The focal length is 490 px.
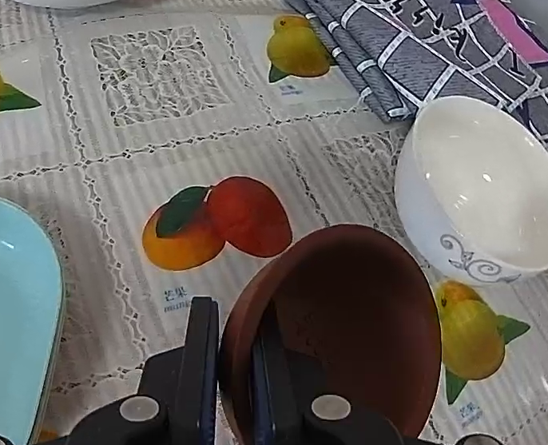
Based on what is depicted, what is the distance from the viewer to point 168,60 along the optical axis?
0.322 meters

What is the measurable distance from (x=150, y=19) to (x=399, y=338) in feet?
0.968

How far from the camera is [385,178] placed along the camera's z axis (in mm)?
323

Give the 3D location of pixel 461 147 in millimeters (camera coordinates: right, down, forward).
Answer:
(125, -48, 307)

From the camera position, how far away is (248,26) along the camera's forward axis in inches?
14.05

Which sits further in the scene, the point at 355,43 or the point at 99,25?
the point at 355,43

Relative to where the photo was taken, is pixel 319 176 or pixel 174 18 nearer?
pixel 319 176

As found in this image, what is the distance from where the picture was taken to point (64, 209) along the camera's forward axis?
0.247 metres

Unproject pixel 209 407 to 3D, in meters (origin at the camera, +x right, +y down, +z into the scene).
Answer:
(-0.011, 0.032, 0.081)

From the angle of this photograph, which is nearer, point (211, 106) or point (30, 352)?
point (30, 352)

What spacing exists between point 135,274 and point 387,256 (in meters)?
0.152

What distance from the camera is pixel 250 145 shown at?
30.5 cm

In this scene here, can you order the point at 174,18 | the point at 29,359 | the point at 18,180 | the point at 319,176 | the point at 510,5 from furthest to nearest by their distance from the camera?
the point at 510,5
the point at 174,18
the point at 319,176
the point at 18,180
the point at 29,359

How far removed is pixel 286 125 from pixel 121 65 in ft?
0.388

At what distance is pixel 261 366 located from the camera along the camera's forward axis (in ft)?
0.307

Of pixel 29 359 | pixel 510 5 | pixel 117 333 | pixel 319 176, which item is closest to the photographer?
pixel 29 359

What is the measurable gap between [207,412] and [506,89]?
383 mm

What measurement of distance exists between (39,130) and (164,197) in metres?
0.089

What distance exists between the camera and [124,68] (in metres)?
0.307

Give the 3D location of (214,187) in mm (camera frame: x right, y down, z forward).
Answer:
(-34, -20, 282)

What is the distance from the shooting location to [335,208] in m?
0.297

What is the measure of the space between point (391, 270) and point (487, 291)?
202mm

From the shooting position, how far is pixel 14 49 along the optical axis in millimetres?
291
